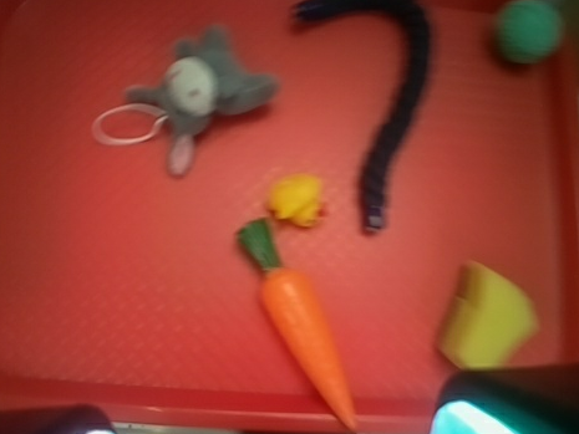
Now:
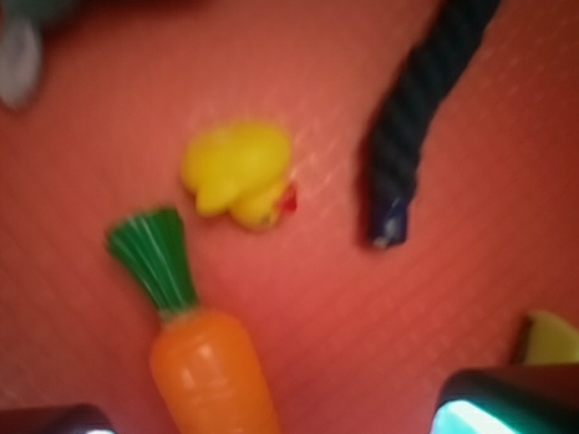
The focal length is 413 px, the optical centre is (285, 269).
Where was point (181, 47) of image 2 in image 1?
[260, 140]
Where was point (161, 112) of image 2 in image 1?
[253, 173]
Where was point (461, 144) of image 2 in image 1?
[413, 173]
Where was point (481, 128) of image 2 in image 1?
[423, 163]
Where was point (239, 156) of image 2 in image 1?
[295, 190]
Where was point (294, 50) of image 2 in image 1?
[317, 135]
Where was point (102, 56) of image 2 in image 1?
[221, 148]
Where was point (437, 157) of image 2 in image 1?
[400, 181]
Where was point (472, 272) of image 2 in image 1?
[427, 242]
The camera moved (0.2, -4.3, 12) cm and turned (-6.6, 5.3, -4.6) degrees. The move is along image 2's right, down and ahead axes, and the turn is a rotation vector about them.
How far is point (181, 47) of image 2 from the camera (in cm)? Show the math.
Same point in image 1: (260, 140)
Lens distortion: too large to triangulate
Depth ~ 13.1 cm
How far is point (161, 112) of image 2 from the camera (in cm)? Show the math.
Same point in image 1: (253, 173)
Lens distortion: small
Corrected for the turn = (253, 173) rotated by (6.6, -5.3, 4.6) degrees = (223, 116)
Shift in x = 223 - 161 = 62 px
Pixels from centre = 223 - 285 = -62 px
Depth = (focal length * move right - pixels from centre * move ahead) / shift = (413 * 0.2 - (-62) * 12) / 62 = (82.6 - (-744)) / 62 = 826.6 / 62 = 13.3 cm
